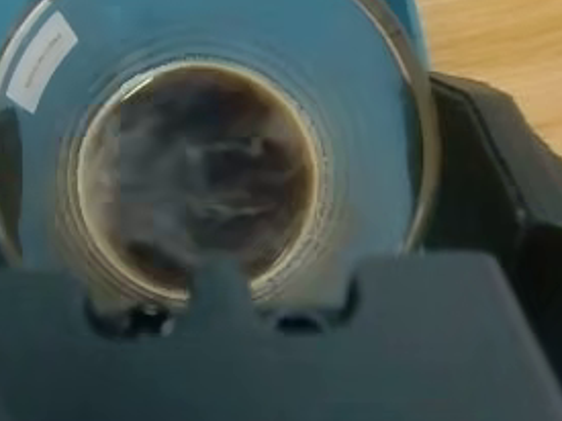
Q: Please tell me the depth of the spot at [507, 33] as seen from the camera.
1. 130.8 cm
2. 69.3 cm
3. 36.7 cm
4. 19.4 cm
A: 4
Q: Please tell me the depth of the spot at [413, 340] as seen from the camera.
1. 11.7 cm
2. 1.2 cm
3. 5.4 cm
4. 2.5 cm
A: 3
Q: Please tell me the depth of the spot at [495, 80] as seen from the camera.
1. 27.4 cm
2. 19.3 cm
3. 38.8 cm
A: 2
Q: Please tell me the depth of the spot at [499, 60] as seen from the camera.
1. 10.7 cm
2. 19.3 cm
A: 2
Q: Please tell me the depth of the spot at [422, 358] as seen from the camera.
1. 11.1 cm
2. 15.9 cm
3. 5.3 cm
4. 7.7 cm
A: 3
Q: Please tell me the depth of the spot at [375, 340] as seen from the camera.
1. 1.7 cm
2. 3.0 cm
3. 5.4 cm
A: 3
